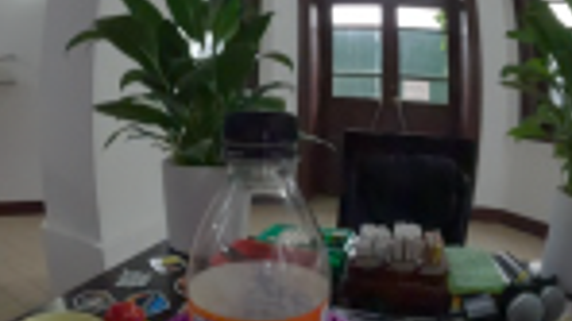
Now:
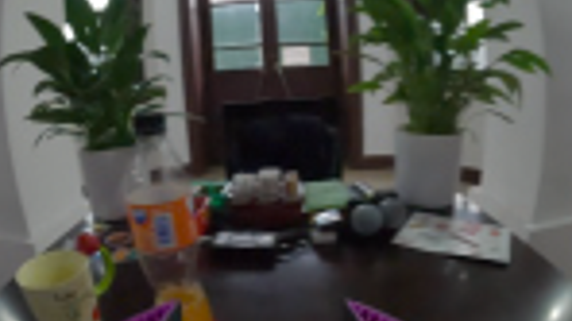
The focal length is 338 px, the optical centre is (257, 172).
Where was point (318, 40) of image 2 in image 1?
[439, 76]
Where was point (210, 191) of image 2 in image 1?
[326, 242]
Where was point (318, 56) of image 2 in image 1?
[438, 93]
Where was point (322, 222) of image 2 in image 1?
[474, 313]
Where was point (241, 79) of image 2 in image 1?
[358, 108]
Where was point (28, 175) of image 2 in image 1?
[112, 176]
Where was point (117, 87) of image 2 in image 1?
[219, 81]
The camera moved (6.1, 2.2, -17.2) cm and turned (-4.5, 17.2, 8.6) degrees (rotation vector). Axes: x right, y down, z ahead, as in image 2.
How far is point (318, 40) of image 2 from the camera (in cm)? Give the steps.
Same point in image 1: (439, 76)
Lens distortion: too large to triangulate
Depth by eye ≈ 351.0 cm
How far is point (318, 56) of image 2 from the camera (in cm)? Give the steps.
Same point in image 1: (438, 93)
Lens distortion: too large to triangulate
Depth by eye ≈ 356.5 cm
